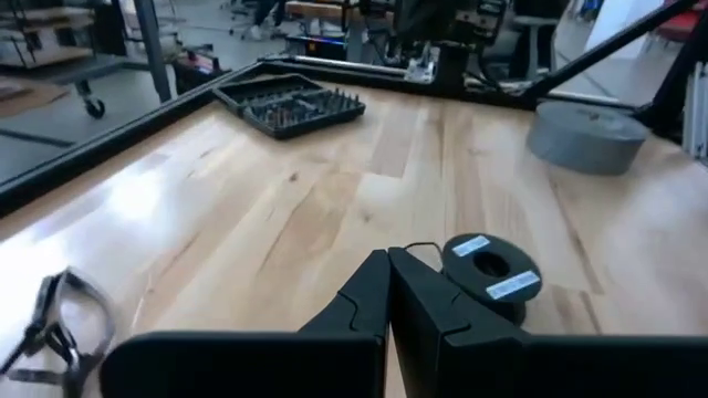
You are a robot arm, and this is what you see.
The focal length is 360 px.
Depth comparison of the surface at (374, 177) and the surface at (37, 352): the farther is the surface at (374, 177).
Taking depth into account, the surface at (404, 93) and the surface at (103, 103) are 267.4 cm apart.
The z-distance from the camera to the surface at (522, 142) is 53.0 cm.
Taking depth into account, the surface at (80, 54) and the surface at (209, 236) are 240.7 cm apart.
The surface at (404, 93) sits 69.0 cm from the camera.
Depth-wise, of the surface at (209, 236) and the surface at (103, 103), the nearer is the surface at (209, 236).
